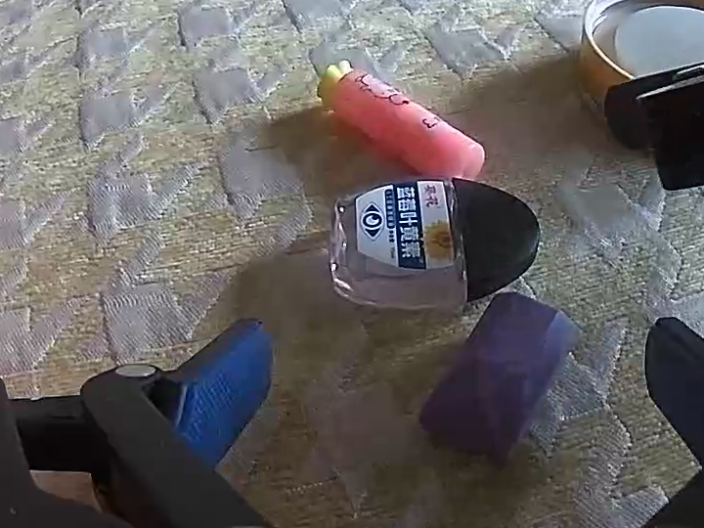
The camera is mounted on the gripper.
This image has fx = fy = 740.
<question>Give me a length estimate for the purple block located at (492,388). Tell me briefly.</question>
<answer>around 0.038 m</answer>
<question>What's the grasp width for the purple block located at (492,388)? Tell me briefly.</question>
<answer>Best guess: 0.020 m.</answer>
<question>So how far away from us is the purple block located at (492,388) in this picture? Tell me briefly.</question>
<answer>About 0.148 m from the camera.</answer>
